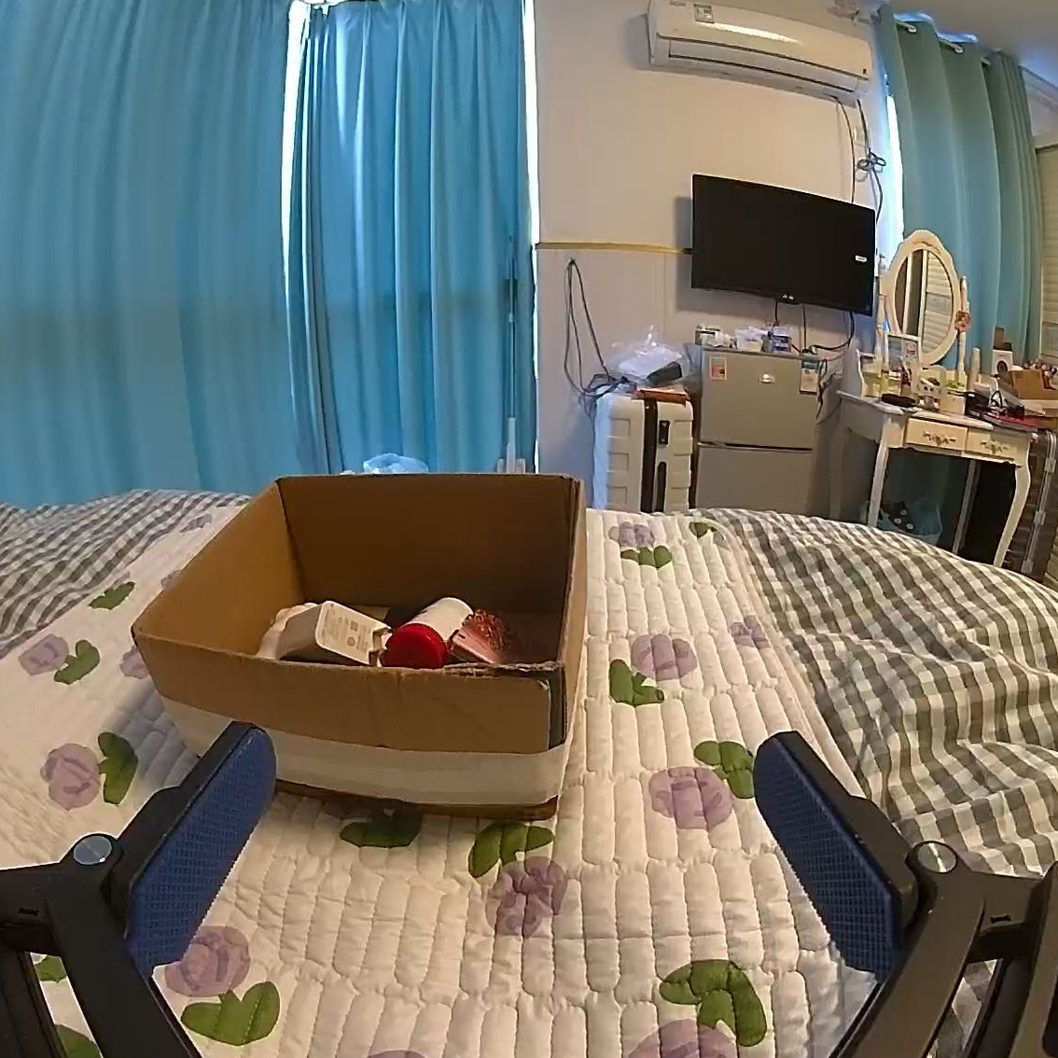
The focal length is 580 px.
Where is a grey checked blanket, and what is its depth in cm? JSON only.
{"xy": [986, 712], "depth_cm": 24.2}
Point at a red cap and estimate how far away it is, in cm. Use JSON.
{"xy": [416, 645], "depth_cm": 31.8}
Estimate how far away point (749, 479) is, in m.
1.716
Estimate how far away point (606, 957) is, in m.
0.195
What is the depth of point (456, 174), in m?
1.814
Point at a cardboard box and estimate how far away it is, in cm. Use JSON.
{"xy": [473, 737], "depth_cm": 23.9}
